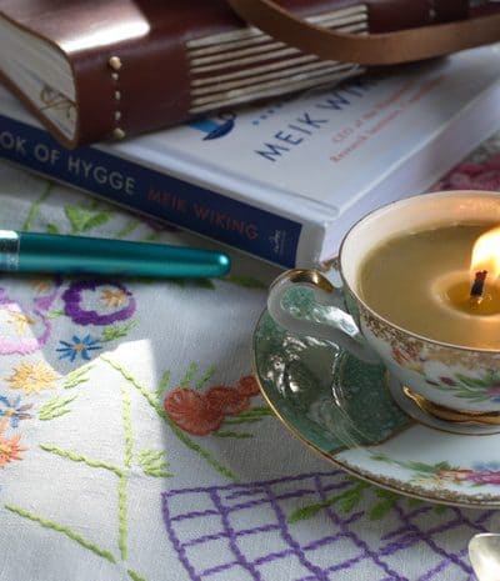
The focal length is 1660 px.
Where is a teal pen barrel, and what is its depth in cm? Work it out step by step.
Pixel: (115, 258)
Endpoints: (20, 250), (228, 265)
Size in pixels = sqrt((228 - 20)^2 + (265 - 250)^2) = 209 px
Real size: about 6.6 cm
Distance = focal length * real size / size in pixels = 1660 * 6.6 / 209 = 52.4 cm
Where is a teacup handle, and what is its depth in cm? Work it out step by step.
Pixel: (324, 299)
Endpoints: (276, 279), (379, 360)
Size in pixels = sqrt((379 - 276)^2 + (360 - 279)^2) = 131 px
Real size: about 3.7 cm
Distance = focal length * real size / size in pixels = 1660 * 3.7 / 131 = 46.9 cm
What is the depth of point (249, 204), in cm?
53.4
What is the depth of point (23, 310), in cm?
51.5
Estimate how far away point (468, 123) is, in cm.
59.6
